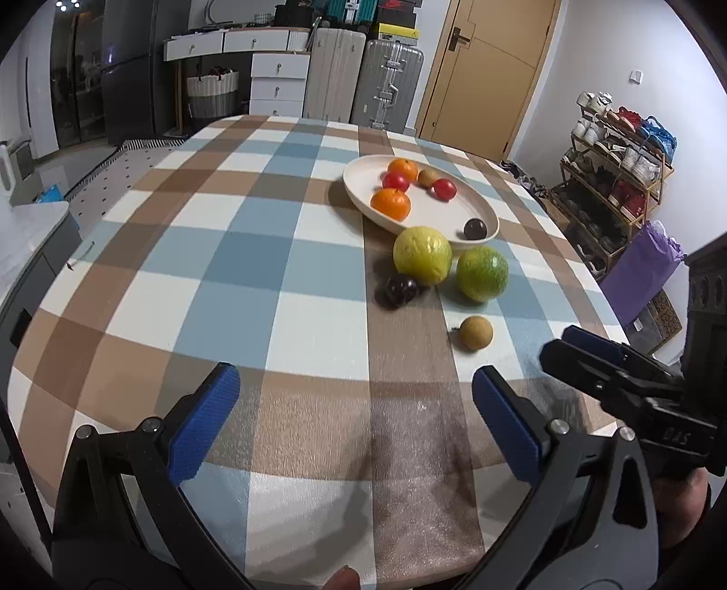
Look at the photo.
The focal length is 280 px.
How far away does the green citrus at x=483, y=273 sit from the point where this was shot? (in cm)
It's roughly 21.0 cm from the lens.

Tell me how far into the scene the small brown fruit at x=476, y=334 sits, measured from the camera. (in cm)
Maybe 18.9 cm.

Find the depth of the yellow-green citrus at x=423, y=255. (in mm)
The camera is 207 mm from the yellow-green citrus at x=423, y=255.

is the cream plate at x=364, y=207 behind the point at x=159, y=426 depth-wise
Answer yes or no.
yes

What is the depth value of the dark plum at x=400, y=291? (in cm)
I'd say 20.8 cm.

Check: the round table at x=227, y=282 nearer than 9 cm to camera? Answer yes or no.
no

